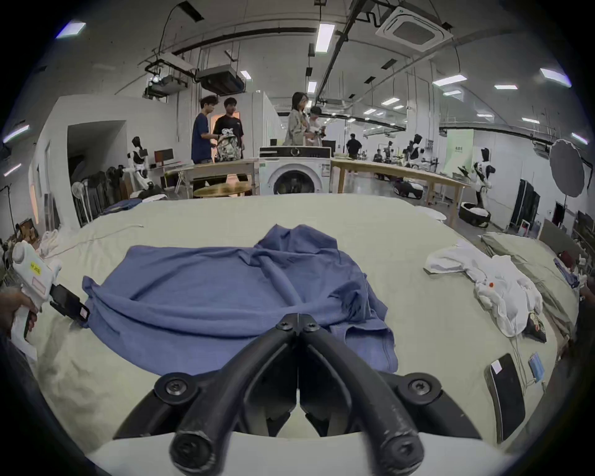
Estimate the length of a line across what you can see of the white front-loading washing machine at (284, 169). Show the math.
Physical span: about 58.3 cm
Edges: (258, 171), (330, 168)
Span in the image = sqrt((330 - 258)^2 + (171 - 168)^2) = 72 px
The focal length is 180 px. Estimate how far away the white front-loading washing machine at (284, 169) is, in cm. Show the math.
Depth = focal length * physical span / span in the image = 180 * 58.3 / 72 = 145.8 cm
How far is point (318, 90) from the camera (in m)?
5.735
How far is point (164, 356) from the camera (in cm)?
16.9
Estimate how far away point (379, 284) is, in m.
0.315
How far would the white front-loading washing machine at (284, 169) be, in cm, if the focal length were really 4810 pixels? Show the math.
Depth = focal length * physical span / span in the image = 4810 * 58.3 / 72 = 3894.8 cm
